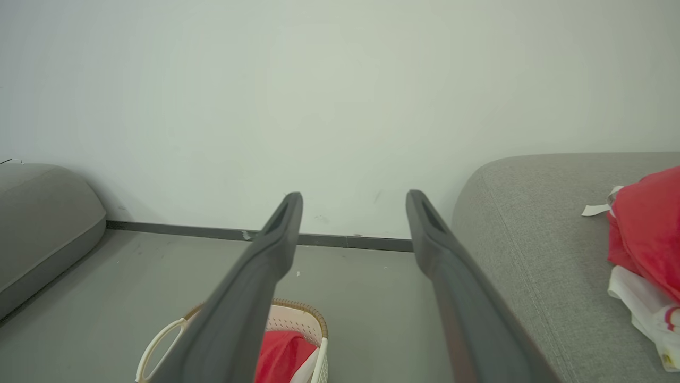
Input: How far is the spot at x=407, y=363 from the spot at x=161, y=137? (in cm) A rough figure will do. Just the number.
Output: 88
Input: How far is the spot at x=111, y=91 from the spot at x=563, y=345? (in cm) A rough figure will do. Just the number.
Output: 107
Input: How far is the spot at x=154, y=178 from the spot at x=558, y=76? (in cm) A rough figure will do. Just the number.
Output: 111
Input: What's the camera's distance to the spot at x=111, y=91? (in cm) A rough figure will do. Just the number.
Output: 73
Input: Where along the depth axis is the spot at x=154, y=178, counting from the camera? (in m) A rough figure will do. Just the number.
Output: 0.87
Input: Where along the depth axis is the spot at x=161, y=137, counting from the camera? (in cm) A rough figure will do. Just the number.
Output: 77
